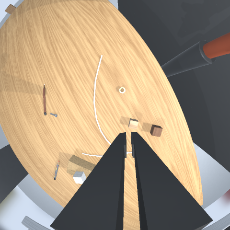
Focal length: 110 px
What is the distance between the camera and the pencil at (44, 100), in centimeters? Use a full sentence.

The distance between the lens and the pencil at (44, 100) is 31.0 centimeters.

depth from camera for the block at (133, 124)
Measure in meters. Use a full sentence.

The range from the camera to the block at (133, 124) is 0.284 meters.

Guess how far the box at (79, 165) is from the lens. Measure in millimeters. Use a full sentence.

From where the picture was taken, the box at (79, 165) is about 309 millimeters away.

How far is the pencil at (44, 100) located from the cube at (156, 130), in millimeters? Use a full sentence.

The straight-line distance between the pencil at (44, 100) and the cube at (156, 130) is 369 millimeters.

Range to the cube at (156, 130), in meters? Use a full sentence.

From the lens, the cube at (156, 130) is about 0.279 meters away.

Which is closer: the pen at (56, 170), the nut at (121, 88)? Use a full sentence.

In the depth comparison of the pen at (56, 170) and the nut at (121, 88), the closer one is the nut.

